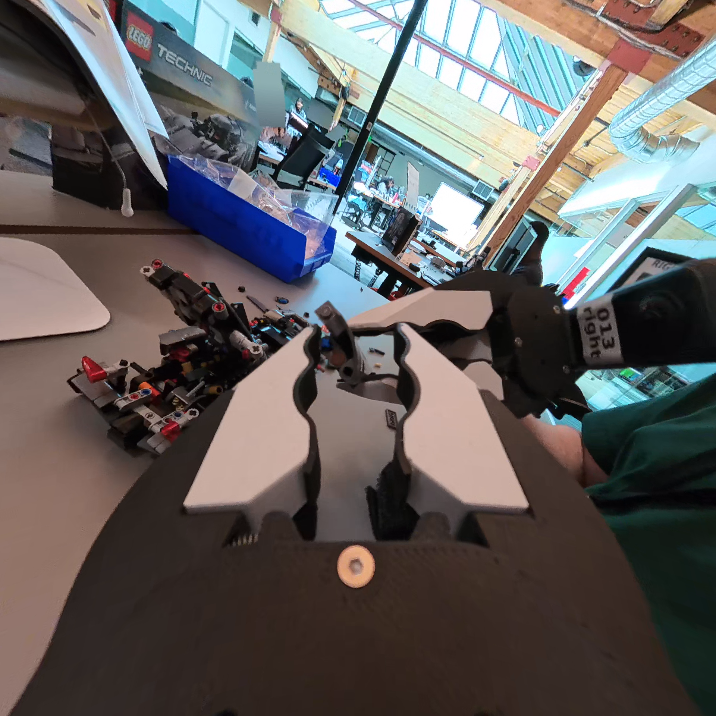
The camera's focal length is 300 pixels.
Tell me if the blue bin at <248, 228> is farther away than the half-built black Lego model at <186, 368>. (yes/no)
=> Yes
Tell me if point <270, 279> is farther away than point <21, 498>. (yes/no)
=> Yes
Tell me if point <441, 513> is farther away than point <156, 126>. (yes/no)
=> No
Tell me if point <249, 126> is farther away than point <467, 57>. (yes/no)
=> No
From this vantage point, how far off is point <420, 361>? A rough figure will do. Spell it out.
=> One hundred six millimetres
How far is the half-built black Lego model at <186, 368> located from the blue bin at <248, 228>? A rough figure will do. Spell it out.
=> Three hundred eighty-five millimetres
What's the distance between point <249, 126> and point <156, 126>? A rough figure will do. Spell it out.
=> Four hundred nine millimetres
